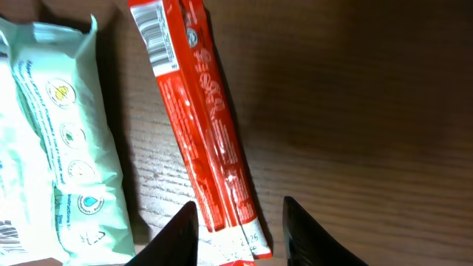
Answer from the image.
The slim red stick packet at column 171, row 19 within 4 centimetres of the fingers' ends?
no
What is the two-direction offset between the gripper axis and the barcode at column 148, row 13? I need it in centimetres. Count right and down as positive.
-3.9, -7.5
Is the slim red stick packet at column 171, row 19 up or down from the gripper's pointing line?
up
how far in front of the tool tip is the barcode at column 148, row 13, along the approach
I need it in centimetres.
5.0
